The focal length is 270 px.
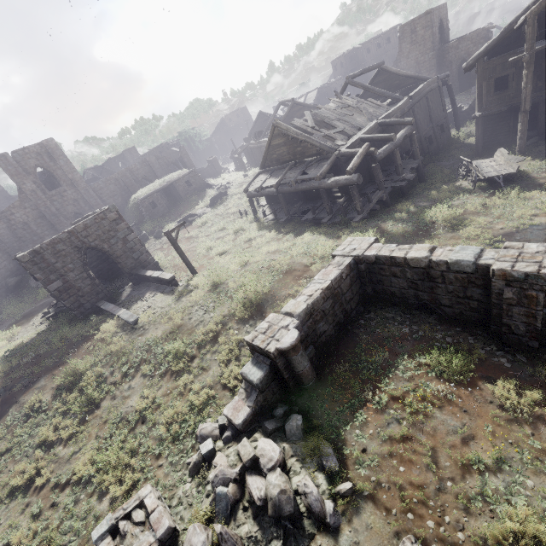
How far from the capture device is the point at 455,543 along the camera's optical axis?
479cm

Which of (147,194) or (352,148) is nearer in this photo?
(352,148)

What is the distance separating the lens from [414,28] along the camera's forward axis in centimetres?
3688

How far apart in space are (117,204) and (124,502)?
3768cm

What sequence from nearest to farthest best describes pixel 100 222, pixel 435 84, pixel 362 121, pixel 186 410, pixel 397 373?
pixel 397 373
pixel 186 410
pixel 100 222
pixel 362 121
pixel 435 84

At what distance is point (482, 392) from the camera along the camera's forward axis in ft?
22.1

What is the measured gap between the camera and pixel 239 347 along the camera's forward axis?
10906 millimetres

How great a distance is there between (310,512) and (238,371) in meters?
4.69

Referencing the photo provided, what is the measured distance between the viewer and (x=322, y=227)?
18.1 meters

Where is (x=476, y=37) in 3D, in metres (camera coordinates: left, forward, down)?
(-25.71, 34.50, -29.70)

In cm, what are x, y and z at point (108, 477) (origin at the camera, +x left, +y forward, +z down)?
(468, 778, 582)

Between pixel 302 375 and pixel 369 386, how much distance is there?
6.30 ft

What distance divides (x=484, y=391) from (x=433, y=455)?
84.7 inches

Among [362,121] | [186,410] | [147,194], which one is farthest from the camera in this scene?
[147,194]

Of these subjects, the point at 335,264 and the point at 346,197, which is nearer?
the point at 335,264

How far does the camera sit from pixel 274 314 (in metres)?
8.84

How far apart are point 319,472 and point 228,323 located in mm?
7140

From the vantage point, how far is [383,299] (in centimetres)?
1047

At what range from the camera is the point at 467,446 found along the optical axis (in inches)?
233

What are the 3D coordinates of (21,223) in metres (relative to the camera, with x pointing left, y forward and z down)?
(27.78, 30.19, -5.52)

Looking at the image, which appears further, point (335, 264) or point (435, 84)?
point (435, 84)

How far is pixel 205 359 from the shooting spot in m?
10.9

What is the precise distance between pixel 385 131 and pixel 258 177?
35.0 ft
